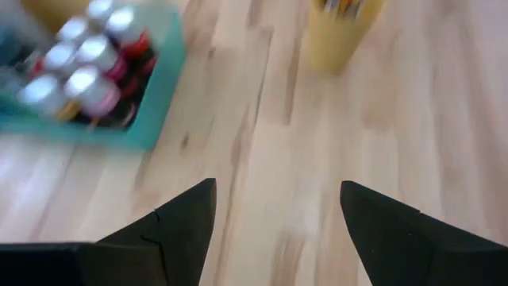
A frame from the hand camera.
> On which side, left or right, of the fingers is the yellow cup at (x=337, y=36)? Answer in JSON.
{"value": "right"}
> lateral/vertical alignment correction for the green tray at (x=155, y=95)
Give it in millimetres. A rough figure will do. Answer in JSON. Positive means left and down.
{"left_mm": 128, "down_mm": -8}
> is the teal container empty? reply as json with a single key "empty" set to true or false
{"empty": false}
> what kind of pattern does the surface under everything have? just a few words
wood grain with darker streaks
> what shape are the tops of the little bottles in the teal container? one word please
round
> Robot self-check: advance 100 millimeters in gripper direction; still short of the yellow cup at (x=337, y=36)? Answer in JSON.
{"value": true}
